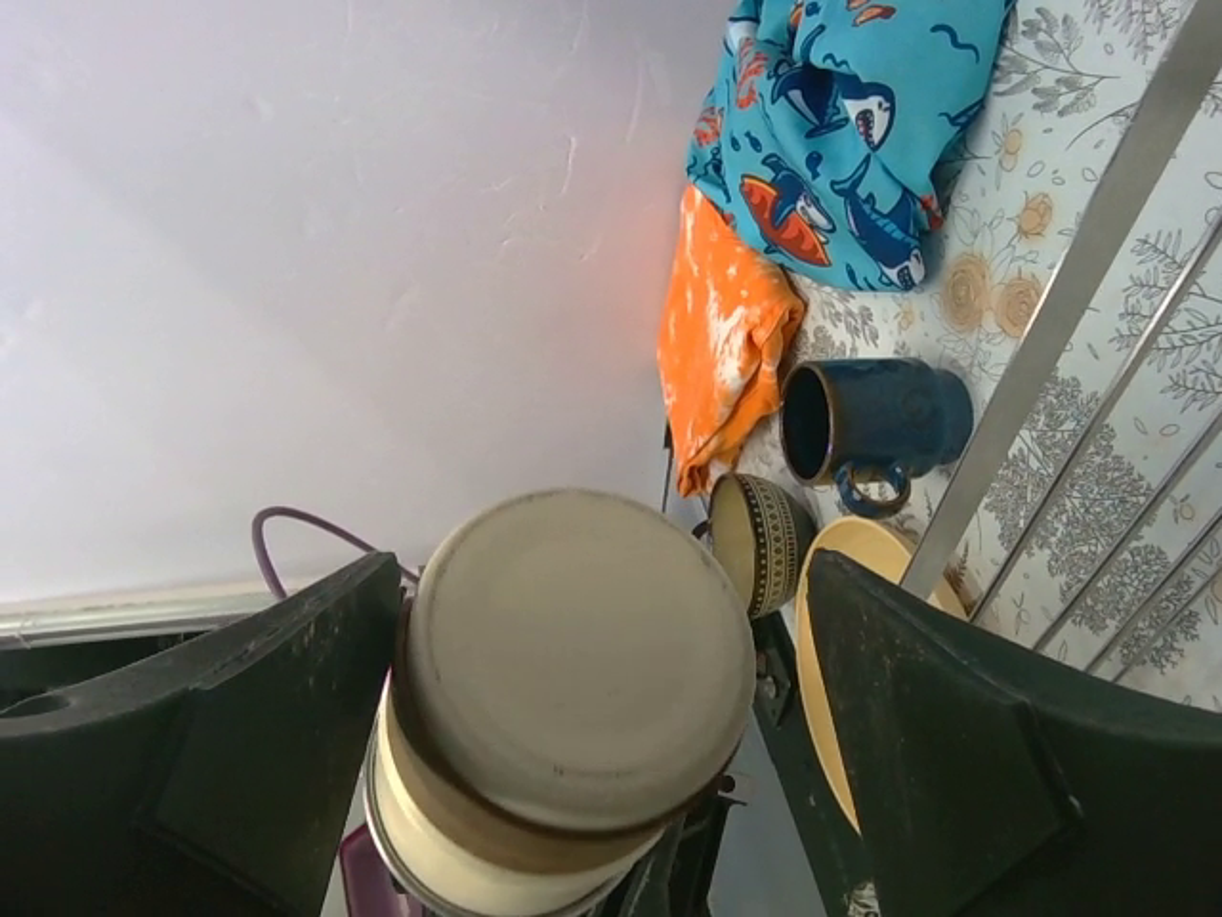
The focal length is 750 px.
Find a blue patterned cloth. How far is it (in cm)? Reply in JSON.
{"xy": [837, 104], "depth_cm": 40.9}
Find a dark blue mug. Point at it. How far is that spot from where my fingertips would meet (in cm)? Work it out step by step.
Where the fingertips would meet: pixel (604, 563), depth ≈ 14.9 cm
Dark blue mug: pixel (863, 421), depth ≈ 35.5 cm
Forward = object depth - fingertip depth = 35.5 - 14.9 = 20.6 cm
Right of the fingertips ≈ 12.1 cm
Down from the fingertips ≈ -4.1 cm
Distance = √(forward² + right² + down²) = √(20.6² + 12.1² + (-4.1)²) = 24.2 cm
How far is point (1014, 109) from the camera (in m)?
0.33
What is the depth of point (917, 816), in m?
0.09
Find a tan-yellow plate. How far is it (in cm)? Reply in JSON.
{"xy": [860, 539], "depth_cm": 45.3}
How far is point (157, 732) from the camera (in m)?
0.07
